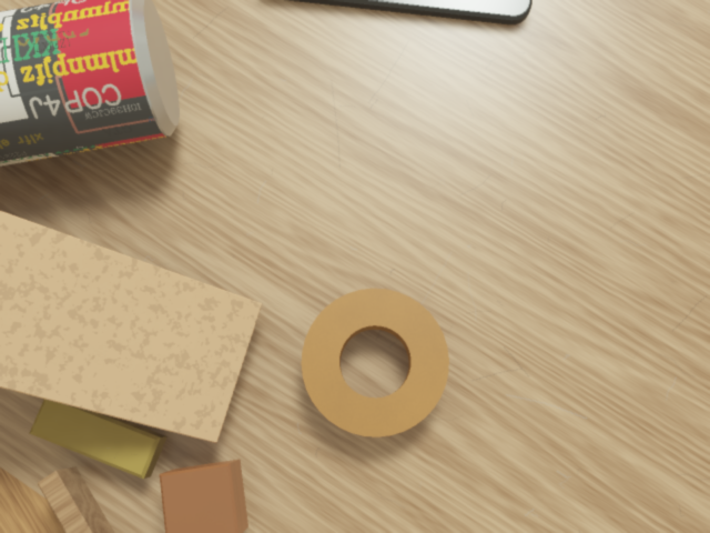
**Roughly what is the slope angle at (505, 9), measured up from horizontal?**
2°

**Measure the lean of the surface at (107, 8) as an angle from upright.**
64°

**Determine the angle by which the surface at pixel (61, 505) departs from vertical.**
90°

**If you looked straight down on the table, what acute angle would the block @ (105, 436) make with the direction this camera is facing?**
66°

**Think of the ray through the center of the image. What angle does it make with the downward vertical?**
10°

